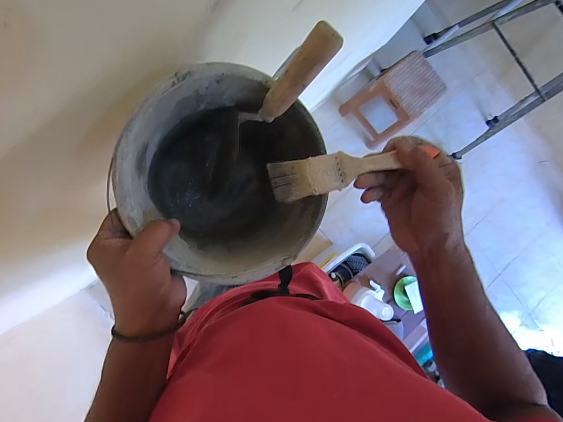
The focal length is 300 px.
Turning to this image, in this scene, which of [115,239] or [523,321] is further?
[523,321]

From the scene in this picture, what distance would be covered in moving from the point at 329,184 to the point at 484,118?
7.577 ft

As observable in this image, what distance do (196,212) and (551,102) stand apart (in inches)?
105.84

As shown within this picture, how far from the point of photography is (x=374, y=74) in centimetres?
190.4

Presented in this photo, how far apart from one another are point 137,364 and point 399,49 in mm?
2235

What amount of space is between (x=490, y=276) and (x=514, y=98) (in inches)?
47.31

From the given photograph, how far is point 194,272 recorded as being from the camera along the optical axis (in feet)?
1.058

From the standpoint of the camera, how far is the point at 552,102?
2084 millimetres

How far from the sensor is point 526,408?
318 millimetres

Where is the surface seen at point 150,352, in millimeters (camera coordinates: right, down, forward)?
(-128, 139, 293)

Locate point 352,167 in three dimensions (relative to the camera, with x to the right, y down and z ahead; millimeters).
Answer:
(72, -44, 302)

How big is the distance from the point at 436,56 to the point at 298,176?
7.983 feet

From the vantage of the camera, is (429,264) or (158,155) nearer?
(429,264)

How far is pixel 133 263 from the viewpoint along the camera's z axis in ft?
0.908

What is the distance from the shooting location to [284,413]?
0.690 feet

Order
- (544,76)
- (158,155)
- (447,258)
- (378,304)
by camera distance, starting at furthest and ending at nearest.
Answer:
(544,76) → (378,304) → (158,155) → (447,258)

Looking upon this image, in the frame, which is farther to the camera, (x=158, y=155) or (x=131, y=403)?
(x=158, y=155)

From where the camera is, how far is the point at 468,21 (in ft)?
5.565

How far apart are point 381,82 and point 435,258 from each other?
1.433 meters

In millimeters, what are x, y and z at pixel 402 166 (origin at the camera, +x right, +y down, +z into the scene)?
(124, -45, 306)

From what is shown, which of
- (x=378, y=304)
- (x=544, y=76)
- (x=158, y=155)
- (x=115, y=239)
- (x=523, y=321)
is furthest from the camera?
(x=523, y=321)

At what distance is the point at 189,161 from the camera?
0.468 meters

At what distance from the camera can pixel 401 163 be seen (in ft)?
1.004
